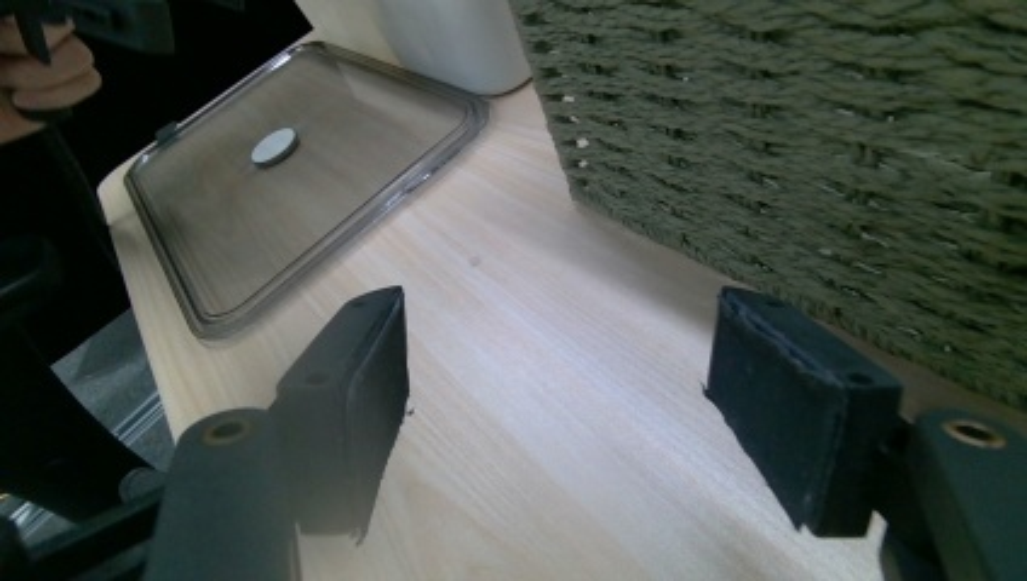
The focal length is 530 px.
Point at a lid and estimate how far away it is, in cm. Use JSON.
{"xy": [262, 185], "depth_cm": 35.2}
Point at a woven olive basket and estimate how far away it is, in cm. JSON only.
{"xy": [793, 134], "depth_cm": 12.8}
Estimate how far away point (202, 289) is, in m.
0.297
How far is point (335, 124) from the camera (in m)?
0.370
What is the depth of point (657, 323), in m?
0.186
